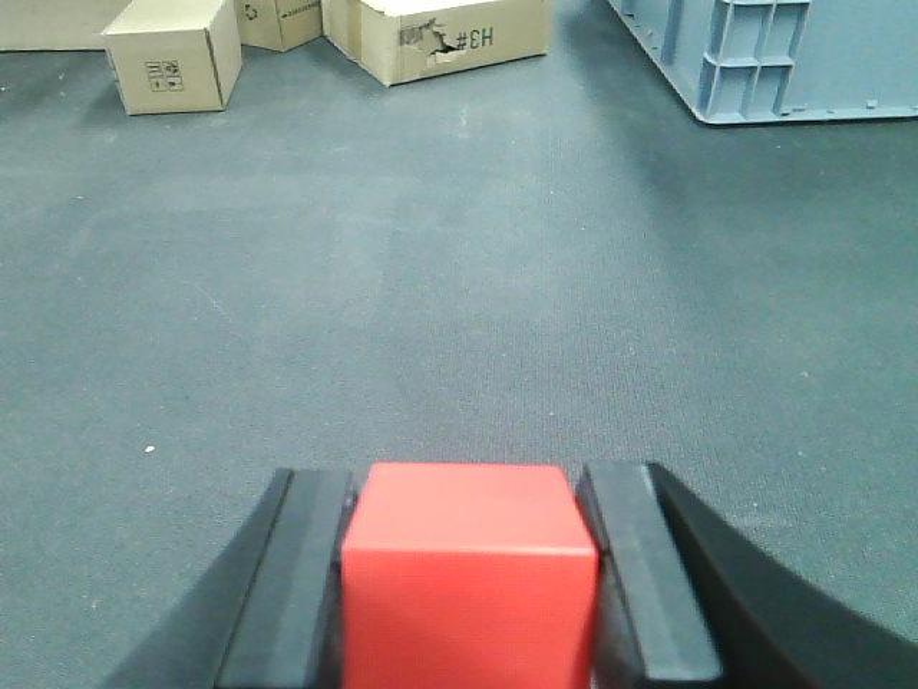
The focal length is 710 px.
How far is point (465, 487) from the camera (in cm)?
11.4
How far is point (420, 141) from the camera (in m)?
0.769
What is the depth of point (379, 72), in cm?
89.2
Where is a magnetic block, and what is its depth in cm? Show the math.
Location: (469, 560)
Edge pixels: (343, 576), (595, 576)
Size in pixels = 595 - 343 = 252 px
Actual size ≈ 3.2 cm
Depth = focal length * actual size / size in pixels = 710 * 3.2 / 252 = 9.0 cm
